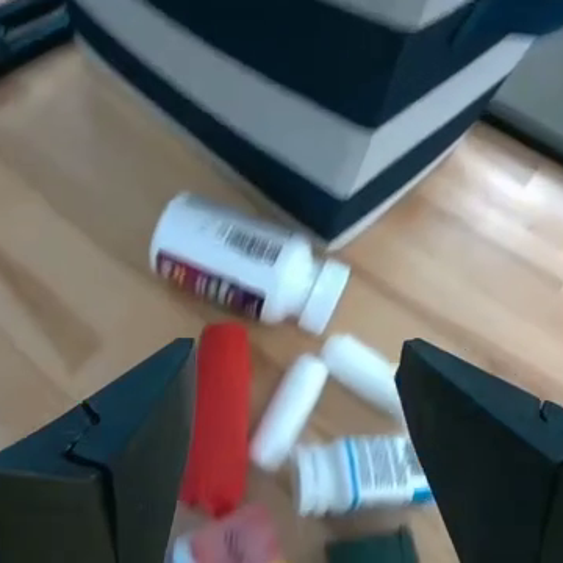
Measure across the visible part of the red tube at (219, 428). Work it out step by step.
True span ~ 11.7 cm
Edges: (210, 514), (232, 323)
Apparent span = sqrt((232 - 210)**2 + (514 - 323)**2) = 192 px
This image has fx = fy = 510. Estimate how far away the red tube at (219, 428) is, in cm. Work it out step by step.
Depth = focal length * true span / apparent span = 510 * 11.7 / 192 = 31.1 cm
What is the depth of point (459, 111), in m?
0.36
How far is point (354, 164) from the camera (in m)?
0.31
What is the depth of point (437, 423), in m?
0.09
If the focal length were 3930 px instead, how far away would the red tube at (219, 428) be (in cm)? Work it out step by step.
Depth = focal length * true span / apparent span = 3930 * 11.7 / 192 = 239.5 cm
